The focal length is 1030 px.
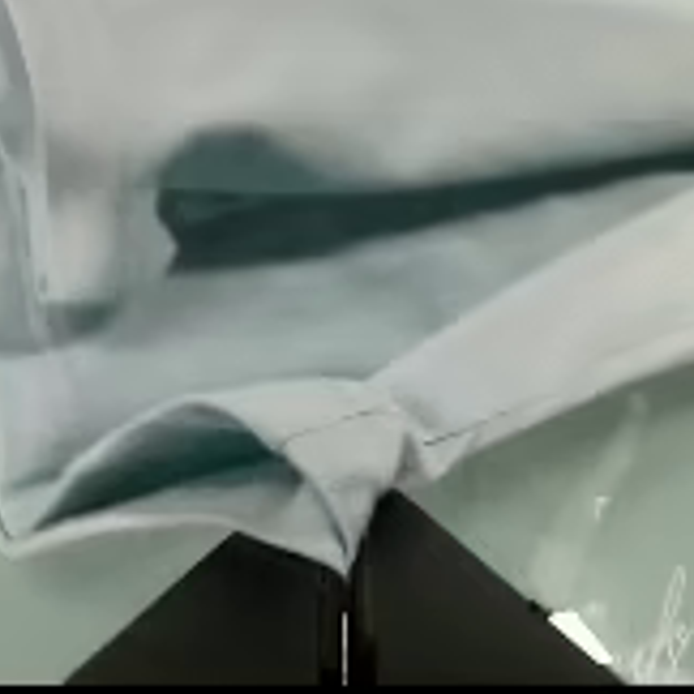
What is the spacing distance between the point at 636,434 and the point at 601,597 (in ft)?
0.195

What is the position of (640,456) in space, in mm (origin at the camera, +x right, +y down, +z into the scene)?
(105, 39, 368)

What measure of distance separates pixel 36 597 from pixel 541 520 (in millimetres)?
168

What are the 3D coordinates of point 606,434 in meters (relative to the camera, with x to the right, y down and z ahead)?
(0.090, 0.031, 0.357)

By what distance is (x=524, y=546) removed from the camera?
343 millimetres

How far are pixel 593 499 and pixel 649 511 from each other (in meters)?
0.030

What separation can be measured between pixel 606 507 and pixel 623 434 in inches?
1.04

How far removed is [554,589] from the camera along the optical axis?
35.2 cm

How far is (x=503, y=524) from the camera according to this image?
33.7cm

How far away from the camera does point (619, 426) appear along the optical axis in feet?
1.181

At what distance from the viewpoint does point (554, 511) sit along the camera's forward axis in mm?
348

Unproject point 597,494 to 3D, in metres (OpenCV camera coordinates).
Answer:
(0.087, 0.052, 0.359)

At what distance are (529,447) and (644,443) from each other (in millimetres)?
55

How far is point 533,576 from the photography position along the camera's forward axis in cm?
34.6

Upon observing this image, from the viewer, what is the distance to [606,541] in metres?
0.363

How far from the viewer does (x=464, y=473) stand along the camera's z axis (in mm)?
325

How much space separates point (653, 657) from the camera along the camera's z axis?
0.384 m
